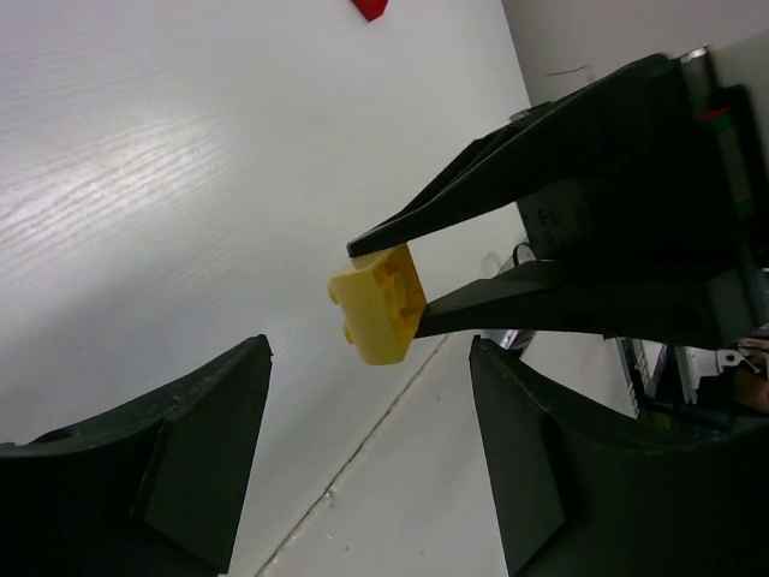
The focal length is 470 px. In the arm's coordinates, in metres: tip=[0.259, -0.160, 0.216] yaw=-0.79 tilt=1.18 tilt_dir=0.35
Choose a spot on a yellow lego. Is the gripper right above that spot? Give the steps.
Yellow lego: at (377, 291)
Going straight down, the gripper lands at: (349, 348)
Offset right in the image ~ -0.001 m
Offset up in the image ~ 0.018 m
Image right, in the arm's axes = (cos(yaw), sin(yaw)) = (cos(-0.79), sin(-0.79)) = (0.704, -0.710)
Image up, in the arm's axes = (-sin(yaw), cos(yaw)) = (0.710, 0.704)
Move = offset right * image right + offset up * image up = -0.001 * (0.704, -0.710) + 0.018 * (0.710, 0.704) = (0.012, 0.013) m
Target = tip + move = (0.259, -0.160) + (0.012, 0.013) = (0.271, -0.147) m
Distance to move = sqrt(0.012**2 + 0.013**2) = 0.018 m
Lined up (within 0.02 m)? 0.018 < 0.02, so yes
